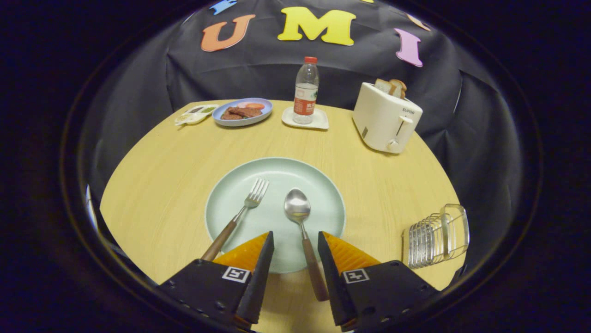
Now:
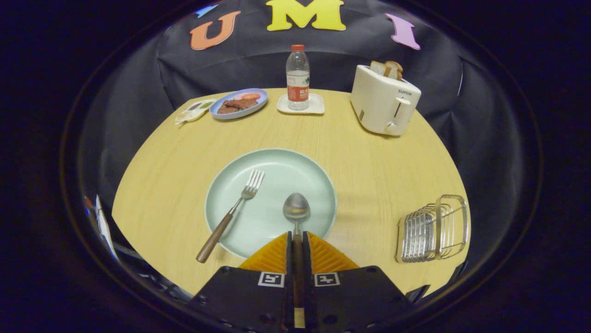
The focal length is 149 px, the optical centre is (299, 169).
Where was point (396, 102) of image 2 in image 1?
[399, 121]
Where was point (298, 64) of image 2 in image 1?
[309, 77]
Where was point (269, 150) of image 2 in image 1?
[277, 159]
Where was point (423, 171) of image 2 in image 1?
[421, 186]
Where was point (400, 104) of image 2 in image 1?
[402, 123]
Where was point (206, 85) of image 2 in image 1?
[209, 89]
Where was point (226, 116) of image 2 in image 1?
[229, 123]
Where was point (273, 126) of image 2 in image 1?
[277, 137]
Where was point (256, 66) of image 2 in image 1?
[262, 76]
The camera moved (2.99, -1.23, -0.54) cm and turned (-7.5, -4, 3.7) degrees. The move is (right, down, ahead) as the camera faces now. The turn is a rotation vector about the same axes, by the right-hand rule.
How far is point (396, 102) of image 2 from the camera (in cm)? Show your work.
In image 1: (399, 121)
Lens distortion: too large to triangulate
Depth by eye: about 23.7 cm
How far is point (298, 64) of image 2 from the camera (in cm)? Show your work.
In image 1: (309, 77)
Lens distortion: too large to triangulate
Depth by eye: about 27.0 cm
